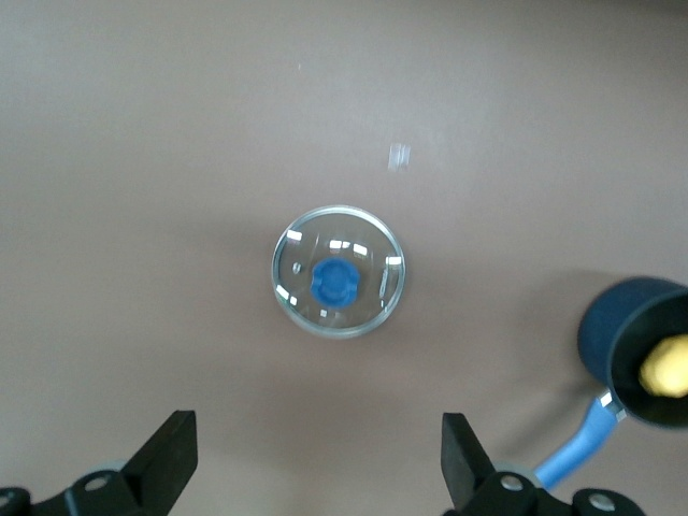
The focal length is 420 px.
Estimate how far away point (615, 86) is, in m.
0.481
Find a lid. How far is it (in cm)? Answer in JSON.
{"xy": [339, 272], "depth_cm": 48.6}
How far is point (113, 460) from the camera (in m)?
0.616
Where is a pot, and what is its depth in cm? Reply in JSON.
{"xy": [612, 337], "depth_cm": 46.3}
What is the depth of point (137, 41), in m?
0.495
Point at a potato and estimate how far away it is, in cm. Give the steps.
Location: (667, 367)
Edges: (663, 340), (663, 396)
Span in pixels = 396 - 340 = 56 px
Real span ≈ 6.7 cm
Depth = focal length × real span / span in pixels = 420 × 6.7 / 56 = 50.2 cm
